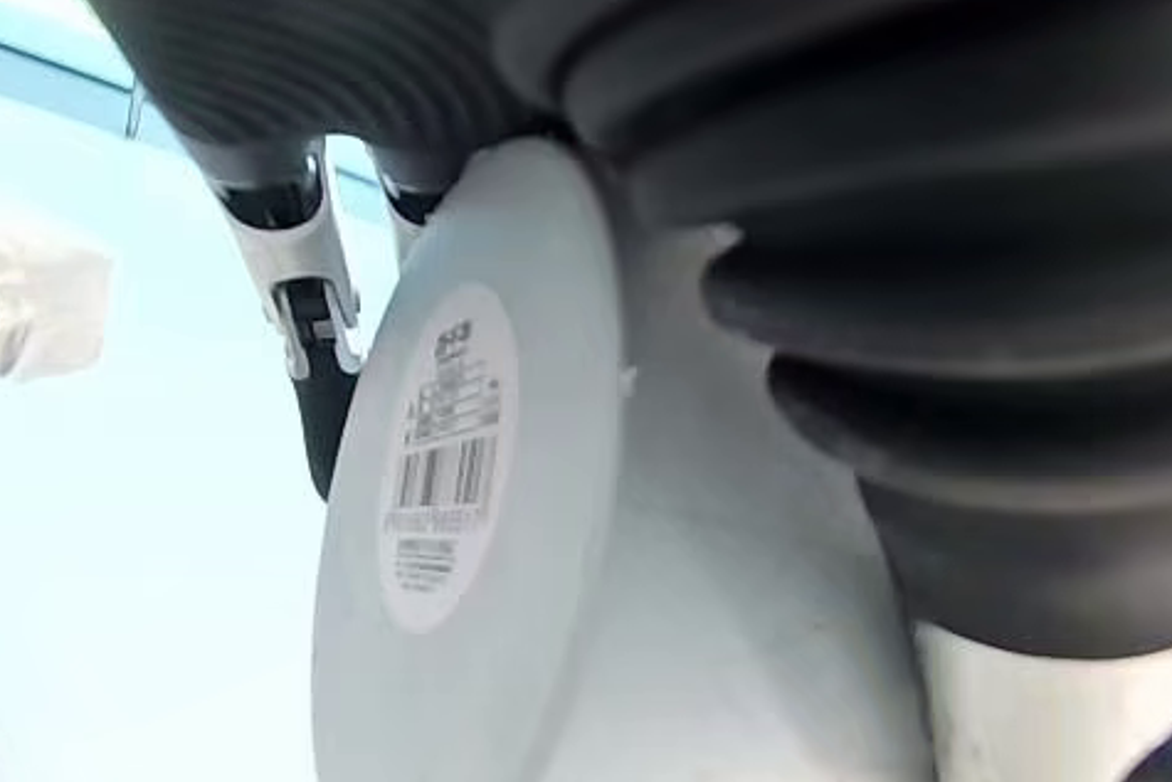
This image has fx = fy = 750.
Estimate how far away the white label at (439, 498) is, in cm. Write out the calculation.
Real size ≈ 3.9 cm
Edge pixels: (412, 627), (484, 289)
Size in pixels = sqrt((484 - 412)^2 + (627 - 289)^2) = 346 px
Depth = focal length * real size / size in pixels = 750 * 3.9 / 346 = 8.5 cm
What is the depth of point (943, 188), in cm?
5.1
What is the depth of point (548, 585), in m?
0.07
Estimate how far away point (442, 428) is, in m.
0.09
